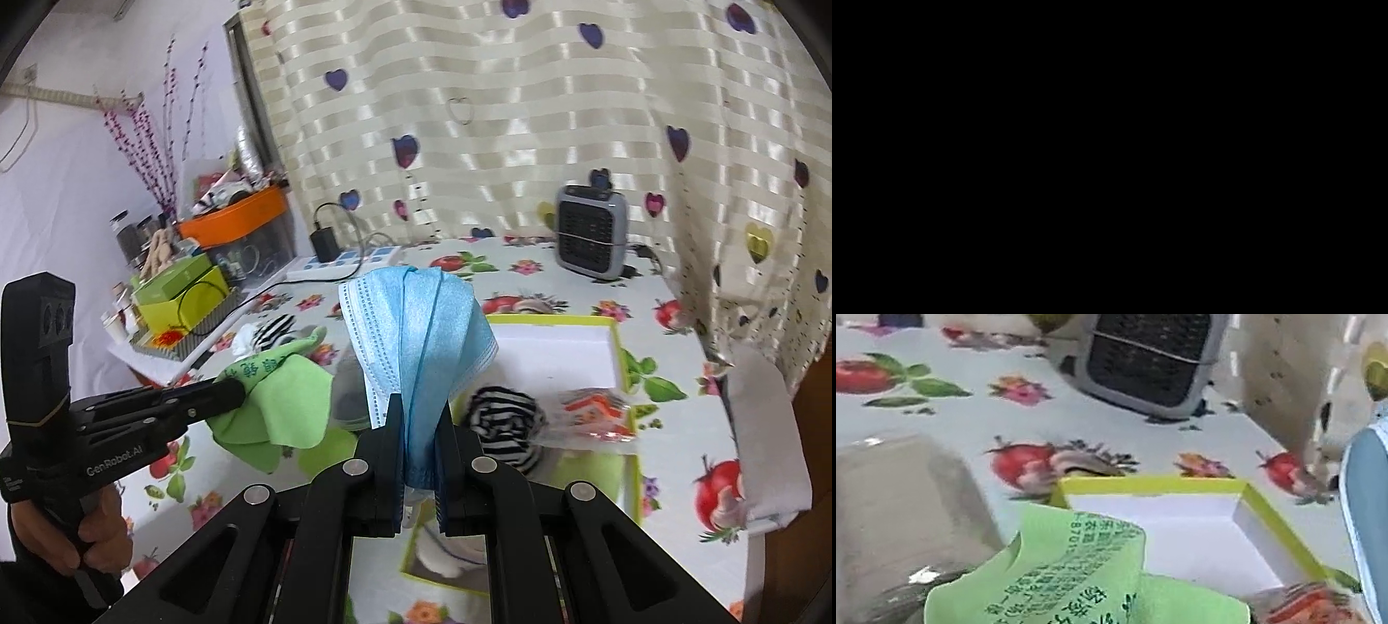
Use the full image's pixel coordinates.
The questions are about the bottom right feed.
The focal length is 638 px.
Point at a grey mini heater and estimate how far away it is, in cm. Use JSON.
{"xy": [1154, 336], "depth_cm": 51.2}
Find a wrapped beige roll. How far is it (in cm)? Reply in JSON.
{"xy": [891, 548], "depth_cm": 26.5}
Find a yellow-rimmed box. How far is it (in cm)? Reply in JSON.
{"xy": [1242, 511], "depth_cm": 43.4}
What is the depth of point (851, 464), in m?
0.308
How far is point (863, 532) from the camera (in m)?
0.275
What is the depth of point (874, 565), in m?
0.260
